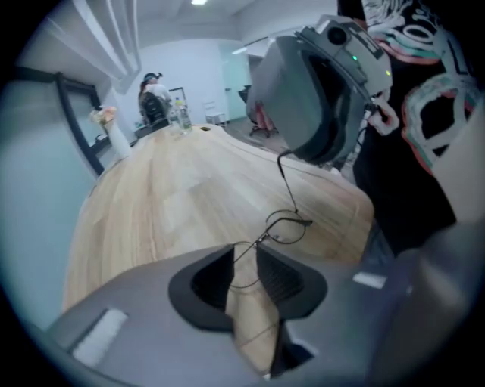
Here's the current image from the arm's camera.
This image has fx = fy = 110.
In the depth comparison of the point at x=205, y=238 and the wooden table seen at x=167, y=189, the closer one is the point at x=205, y=238.
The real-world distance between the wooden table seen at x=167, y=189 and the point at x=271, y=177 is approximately 23.1 cm.
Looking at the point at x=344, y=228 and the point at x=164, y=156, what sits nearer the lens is the point at x=344, y=228.
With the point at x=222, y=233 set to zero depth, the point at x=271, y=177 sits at 6.9 cm.
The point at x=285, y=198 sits 18.3 cm from the camera.
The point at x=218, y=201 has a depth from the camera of 19.4 cm.
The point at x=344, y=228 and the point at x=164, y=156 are 53.3 cm apart.
